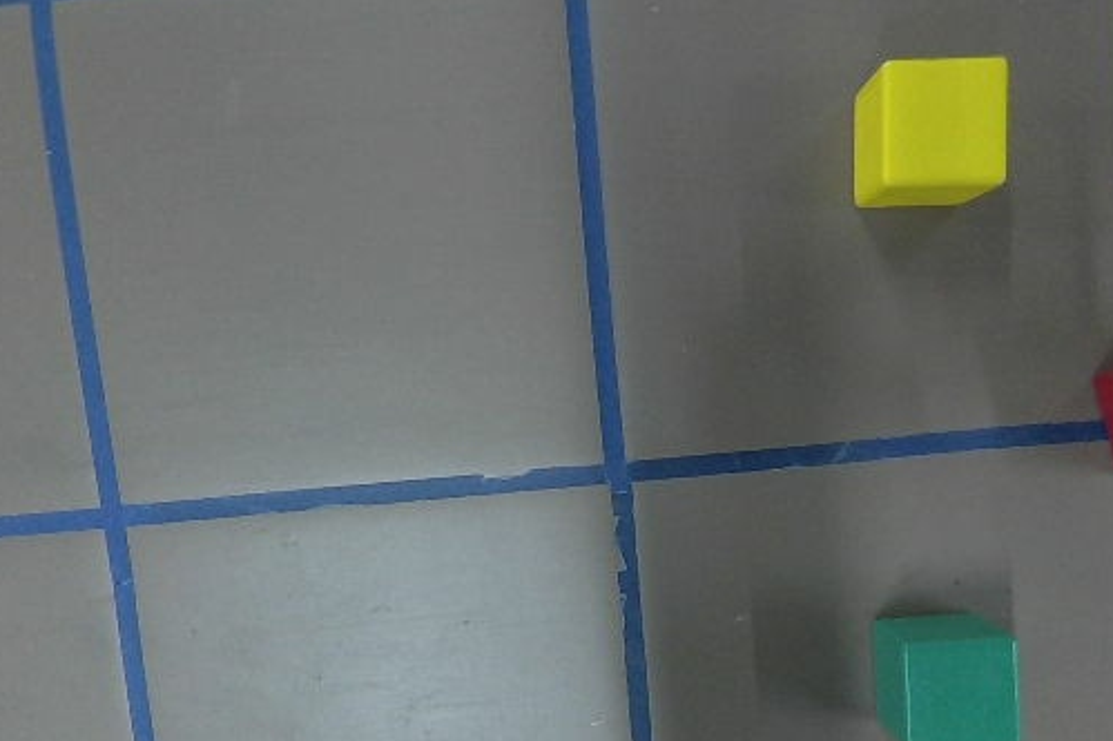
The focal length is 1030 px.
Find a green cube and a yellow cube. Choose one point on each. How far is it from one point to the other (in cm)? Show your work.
Green cube: at (949, 690), depth ≈ 44.6 cm
Yellow cube: at (928, 117), depth ≈ 41.5 cm
Difference in the image plane ≈ 23.7 cm
Depth difference = 44.6 - 41.5 = 3.1 cm
Distance = sqrt(difference in the image plane^2 + depth difference^2) = sqrt(23.7^2 + 3.1^2) = 23.9 cm
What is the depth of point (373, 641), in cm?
49.6
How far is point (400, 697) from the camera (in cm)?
49.9
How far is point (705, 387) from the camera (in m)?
0.48
